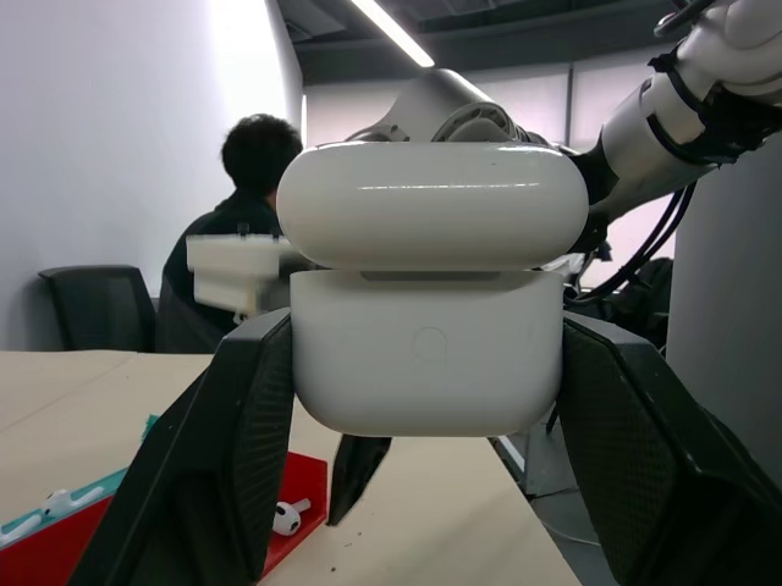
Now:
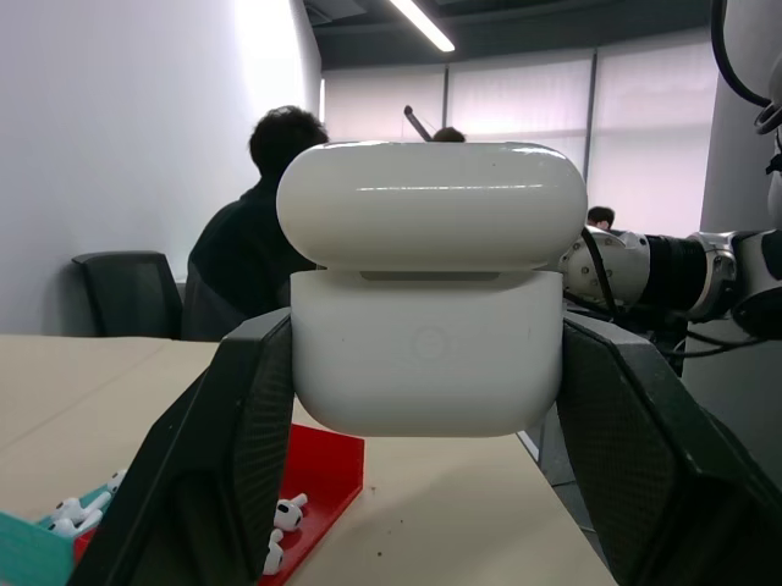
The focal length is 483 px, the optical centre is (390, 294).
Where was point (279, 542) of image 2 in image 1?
hidden
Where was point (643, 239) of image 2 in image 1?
moved
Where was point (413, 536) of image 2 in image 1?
[378, 555]
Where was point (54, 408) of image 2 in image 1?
[0, 426]
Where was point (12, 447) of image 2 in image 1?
out of view
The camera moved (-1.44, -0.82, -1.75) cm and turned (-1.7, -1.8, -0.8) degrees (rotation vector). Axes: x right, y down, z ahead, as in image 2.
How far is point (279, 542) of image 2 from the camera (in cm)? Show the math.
Match in image 1: hidden, so can't triangulate
Depth ≈ 27.0 cm
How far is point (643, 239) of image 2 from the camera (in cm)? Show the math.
Match in image 1: it moved, so can't triangulate
Depth ≈ 34.1 cm
